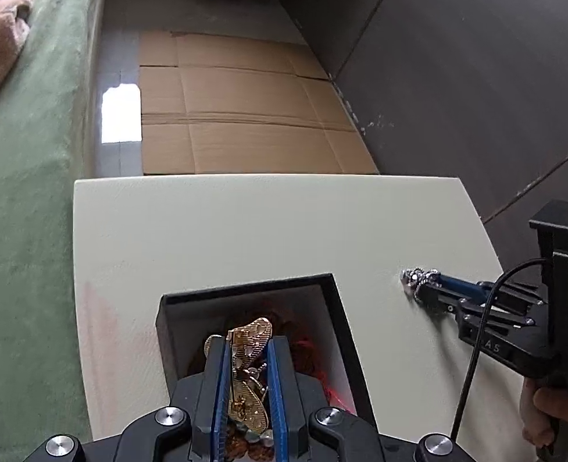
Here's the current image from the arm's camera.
How far into the scene is the surface at 356,67, counting from the camera, in inches? Format: JSON Answer: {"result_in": 44.4}
Which sits further from the lens, the surface at 546,184 or the surface at 260,46? Format: JSON Answer: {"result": "surface at 260,46"}
What distance is the surface at 360,84 from the camera at, in inches? Format: JSON Answer: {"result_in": 44.1}
How much extra depth does the surface at 104,80 have over the surface at 69,331, in inches? Format: JSON Answer: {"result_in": 27.9}
I'm wondering how far the surface at 546,184 is from the surface at 104,80. [inches] Format: JSON Answer: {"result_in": 46.1}
depth of the surface at 45,308
[inches] Format: JSON Answer: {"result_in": 7.7}
Give the 3D distance separating the surface at 45,308 and the surface at 69,331. [inches] Format: JSON Answer: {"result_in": 0.9}
